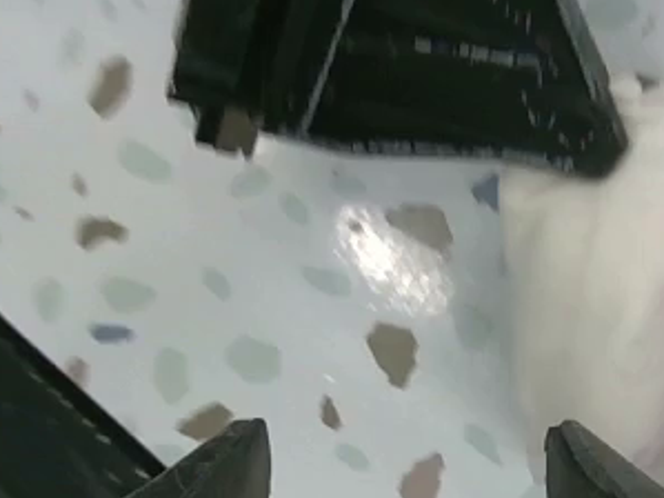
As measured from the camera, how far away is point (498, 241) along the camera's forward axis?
246mm

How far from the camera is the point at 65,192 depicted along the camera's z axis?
1.002 ft

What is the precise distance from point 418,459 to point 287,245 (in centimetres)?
7.6

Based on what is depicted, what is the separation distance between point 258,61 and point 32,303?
7.43 inches

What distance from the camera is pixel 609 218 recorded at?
204mm

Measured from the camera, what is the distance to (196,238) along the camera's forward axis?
28.5cm

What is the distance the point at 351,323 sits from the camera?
264mm

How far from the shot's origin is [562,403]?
214 mm

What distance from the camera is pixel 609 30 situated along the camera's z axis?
0.769 ft

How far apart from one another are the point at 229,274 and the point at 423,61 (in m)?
0.125

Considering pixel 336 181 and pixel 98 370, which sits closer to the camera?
pixel 336 181

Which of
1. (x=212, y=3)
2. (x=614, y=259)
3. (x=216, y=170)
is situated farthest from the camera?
(x=216, y=170)

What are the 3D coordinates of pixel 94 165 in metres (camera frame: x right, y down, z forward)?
(-0.078, -0.027, 0.301)

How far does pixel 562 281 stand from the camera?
211mm

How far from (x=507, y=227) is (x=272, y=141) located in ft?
0.283

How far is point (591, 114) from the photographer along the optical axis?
18.9 centimetres

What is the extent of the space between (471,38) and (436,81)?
0.011 m

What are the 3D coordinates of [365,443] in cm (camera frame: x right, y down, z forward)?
(1.0, 5.9, 26.2)

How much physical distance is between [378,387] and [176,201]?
89 mm

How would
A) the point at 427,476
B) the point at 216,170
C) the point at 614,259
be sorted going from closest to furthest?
1. the point at 614,259
2. the point at 427,476
3. the point at 216,170

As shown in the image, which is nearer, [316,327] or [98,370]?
[316,327]

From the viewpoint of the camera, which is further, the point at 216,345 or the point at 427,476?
the point at 216,345

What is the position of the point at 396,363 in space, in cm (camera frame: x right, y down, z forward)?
(1.9, 3.4, 25.8)
